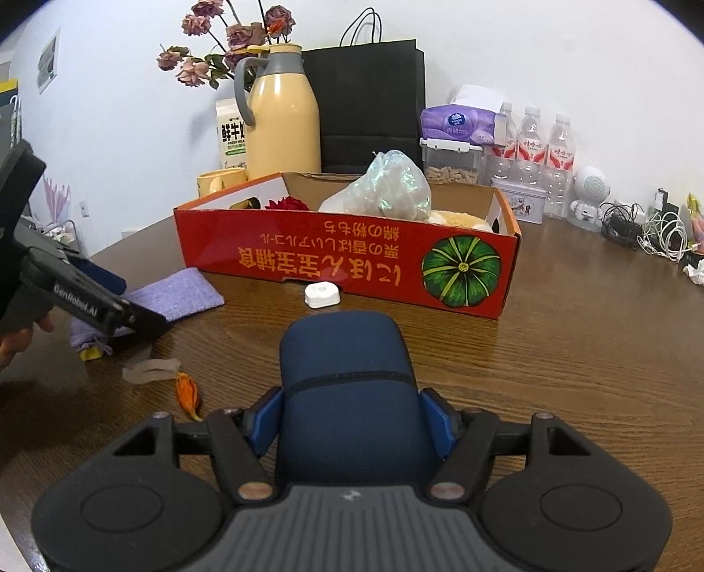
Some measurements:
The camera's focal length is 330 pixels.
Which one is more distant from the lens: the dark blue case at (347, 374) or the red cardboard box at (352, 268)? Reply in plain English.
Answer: The red cardboard box is the more distant one.
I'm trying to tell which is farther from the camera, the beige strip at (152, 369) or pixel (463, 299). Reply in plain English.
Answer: It's pixel (463, 299).
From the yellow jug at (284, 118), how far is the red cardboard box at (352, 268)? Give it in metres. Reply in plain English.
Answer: Close to 0.374m.
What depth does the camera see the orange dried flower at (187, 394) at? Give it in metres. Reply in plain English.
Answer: It's roughly 0.168m from the lens.
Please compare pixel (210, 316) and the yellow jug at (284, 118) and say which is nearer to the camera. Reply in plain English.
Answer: Pixel (210, 316).
